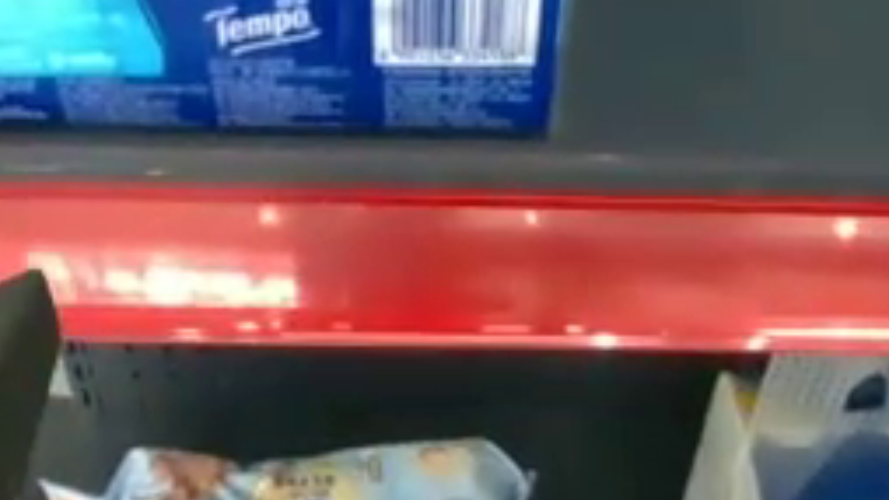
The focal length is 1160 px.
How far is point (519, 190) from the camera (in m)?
0.285
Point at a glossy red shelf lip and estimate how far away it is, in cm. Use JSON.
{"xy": [183, 263], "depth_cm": 28.8}
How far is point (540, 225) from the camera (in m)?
0.284
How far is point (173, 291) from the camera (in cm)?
29.0
